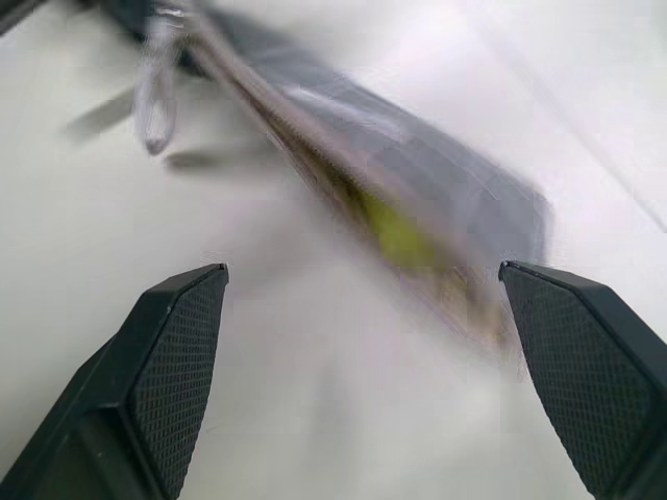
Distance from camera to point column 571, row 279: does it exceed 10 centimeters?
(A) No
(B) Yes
A
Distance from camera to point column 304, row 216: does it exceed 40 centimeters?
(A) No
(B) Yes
A
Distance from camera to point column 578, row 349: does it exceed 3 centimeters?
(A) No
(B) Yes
B
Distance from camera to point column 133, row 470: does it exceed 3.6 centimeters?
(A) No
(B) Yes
B
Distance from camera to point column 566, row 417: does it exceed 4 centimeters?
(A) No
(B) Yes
B
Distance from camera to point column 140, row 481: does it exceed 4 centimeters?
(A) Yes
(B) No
A
